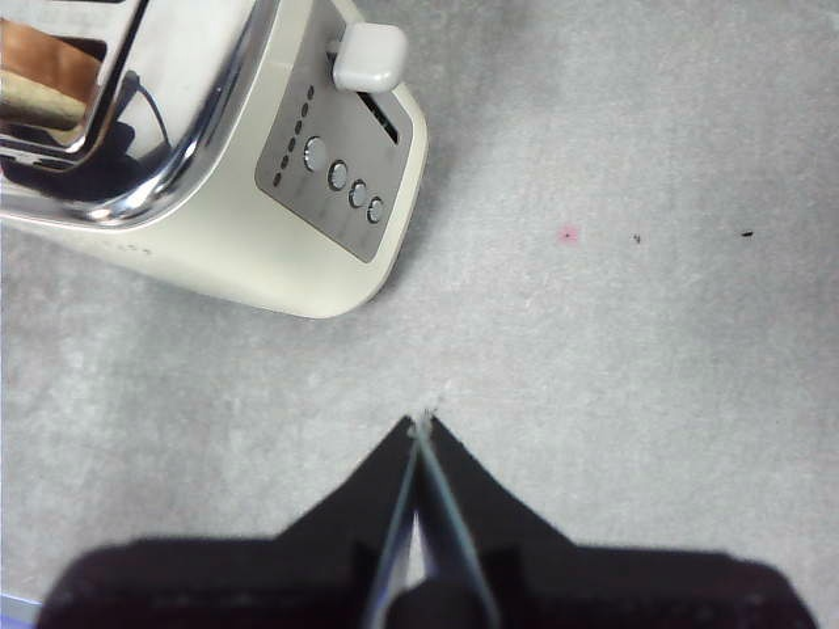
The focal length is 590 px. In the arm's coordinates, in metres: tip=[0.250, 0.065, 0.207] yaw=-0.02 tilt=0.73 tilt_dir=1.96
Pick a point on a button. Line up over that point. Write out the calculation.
Button: pixel (315, 155)
Spot straight below the gripper: (549, 462)
Error right in the picture ≈ -0.075 m
Error up in the picture ≈ 0.122 m
Picture right, in the arm's axes = (cos(yaw), sin(yaw)) = (cos(-0.02), sin(-0.02)) = (1.000, -0.020)
Picture up, in the arm's axes = (-sin(yaw), cos(yaw)) = (0.020, 1.000)
Move = error right × picture right + error up × picture up = -0.075 × (1.000, -0.020) + 0.122 × (0.020, 1.000) = (-0.073, 0.123) m
Target = tip + move = (0.250, 0.065) + (-0.073, 0.123) = (0.177, 0.188) m
Length of the move = √((-0.073)² + 0.123²) = 0.143 m
Already lined up (within 0.02 m)? 0.143 ≥ 0.02, so no
